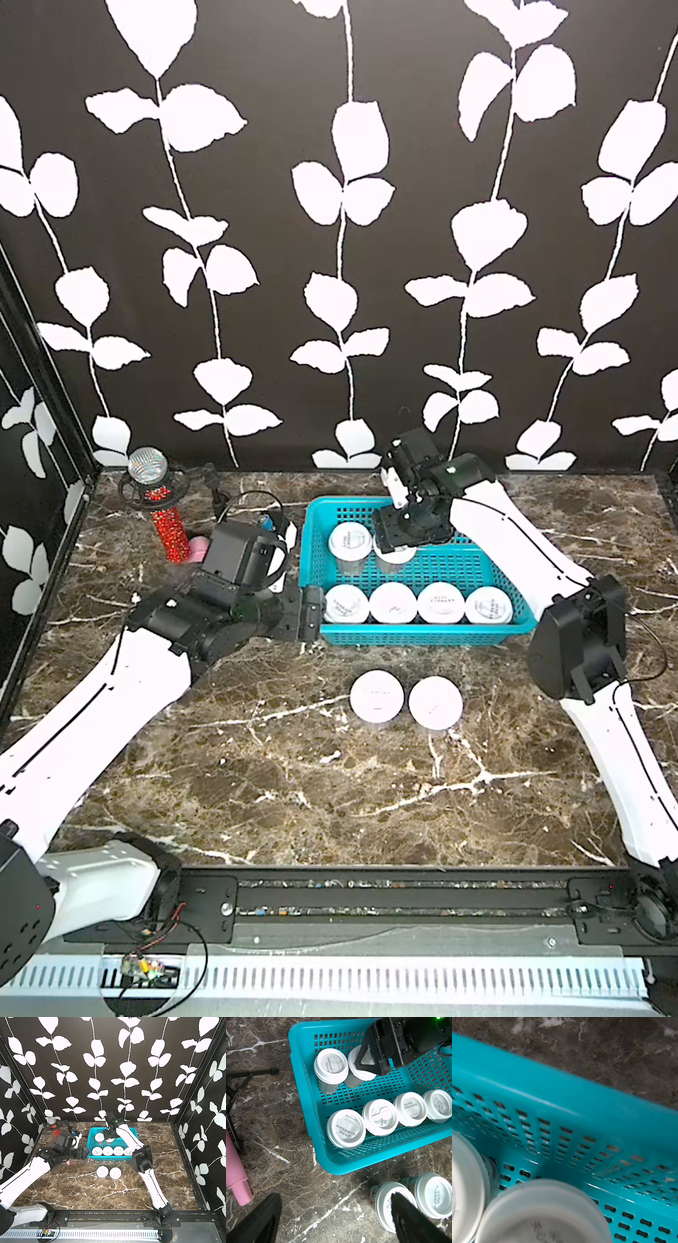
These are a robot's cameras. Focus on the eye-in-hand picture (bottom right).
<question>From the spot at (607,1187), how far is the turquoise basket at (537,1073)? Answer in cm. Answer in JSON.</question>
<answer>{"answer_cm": 11.6}</answer>
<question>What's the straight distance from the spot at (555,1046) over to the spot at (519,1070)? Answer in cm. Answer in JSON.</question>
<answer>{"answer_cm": 11.8}</answer>
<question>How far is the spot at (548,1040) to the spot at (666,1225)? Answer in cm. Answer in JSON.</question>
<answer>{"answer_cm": 17.3}</answer>
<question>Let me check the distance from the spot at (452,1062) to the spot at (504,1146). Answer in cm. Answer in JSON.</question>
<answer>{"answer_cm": 10.0}</answer>
